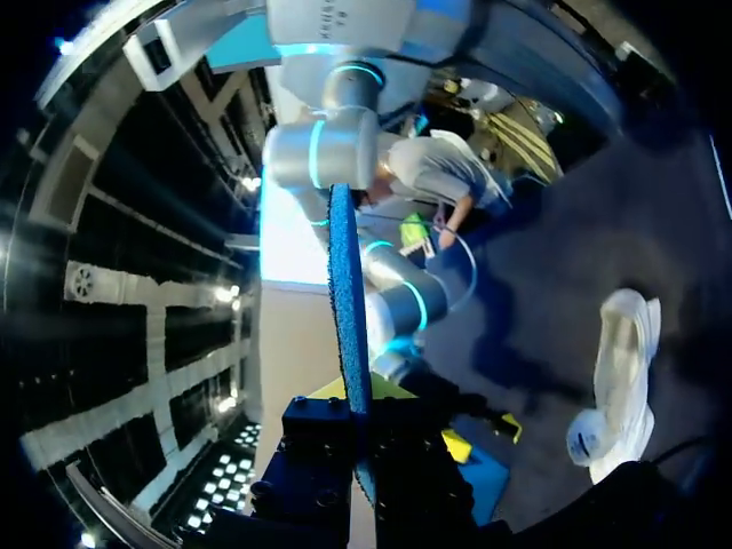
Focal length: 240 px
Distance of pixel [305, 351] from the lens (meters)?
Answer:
2.365 m.
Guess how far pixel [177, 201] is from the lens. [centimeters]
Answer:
373.2 cm.
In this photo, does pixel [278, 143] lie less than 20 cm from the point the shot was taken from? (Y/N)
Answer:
N.
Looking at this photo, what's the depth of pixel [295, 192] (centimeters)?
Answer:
42.5 cm.
